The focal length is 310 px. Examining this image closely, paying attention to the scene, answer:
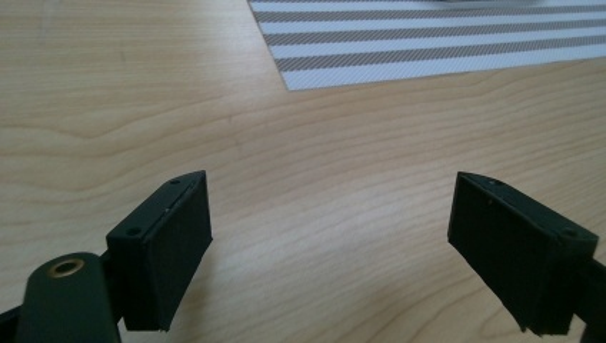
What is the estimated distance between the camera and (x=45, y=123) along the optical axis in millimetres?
127

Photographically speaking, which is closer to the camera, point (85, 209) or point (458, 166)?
point (85, 209)

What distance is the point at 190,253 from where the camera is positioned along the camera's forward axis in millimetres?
82

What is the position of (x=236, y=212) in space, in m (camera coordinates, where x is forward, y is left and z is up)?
(0.121, 0.026, -0.016)

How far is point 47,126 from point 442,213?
0.564 ft

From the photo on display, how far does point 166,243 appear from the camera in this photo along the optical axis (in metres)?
0.069

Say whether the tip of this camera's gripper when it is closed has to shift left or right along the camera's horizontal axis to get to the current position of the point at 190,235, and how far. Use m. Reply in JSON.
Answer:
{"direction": "left", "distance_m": 0.039}

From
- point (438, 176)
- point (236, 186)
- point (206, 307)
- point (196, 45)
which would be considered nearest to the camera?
point (206, 307)

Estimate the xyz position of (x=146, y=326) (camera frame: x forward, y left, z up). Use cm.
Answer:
(6.7, 3.4, -3.4)

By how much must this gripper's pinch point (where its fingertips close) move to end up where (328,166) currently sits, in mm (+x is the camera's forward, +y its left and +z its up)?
(27, -2, 10)

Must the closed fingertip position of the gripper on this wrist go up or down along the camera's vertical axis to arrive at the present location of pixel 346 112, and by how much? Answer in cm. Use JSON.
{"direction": "up", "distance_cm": 3.8}

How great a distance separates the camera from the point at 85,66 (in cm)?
14.7

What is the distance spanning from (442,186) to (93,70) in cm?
17.5

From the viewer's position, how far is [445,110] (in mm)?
177

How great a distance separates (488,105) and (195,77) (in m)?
0.170

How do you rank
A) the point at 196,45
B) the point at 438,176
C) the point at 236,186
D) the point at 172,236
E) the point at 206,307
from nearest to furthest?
1. the point at 172,236
2. the point at 206,307
3. the point at 236,186
4. the point at 438,176
5. the point at 196,45

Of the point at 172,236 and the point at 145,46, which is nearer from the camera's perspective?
the point at 172,236

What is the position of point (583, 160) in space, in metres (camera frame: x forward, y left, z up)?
(0.176, -0.161, 0.006)

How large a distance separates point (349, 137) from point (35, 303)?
12.8 centimetres

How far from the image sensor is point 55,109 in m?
0.132

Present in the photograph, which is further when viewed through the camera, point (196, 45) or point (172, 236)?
point (196, 45)

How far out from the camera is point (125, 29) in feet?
0.545

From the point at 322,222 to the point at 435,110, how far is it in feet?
0.329

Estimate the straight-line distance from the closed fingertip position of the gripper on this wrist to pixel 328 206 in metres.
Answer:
0.018

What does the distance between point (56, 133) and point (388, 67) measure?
0.172 meters

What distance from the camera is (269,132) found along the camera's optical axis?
145 millimetres

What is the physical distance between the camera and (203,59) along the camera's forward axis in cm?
16.4
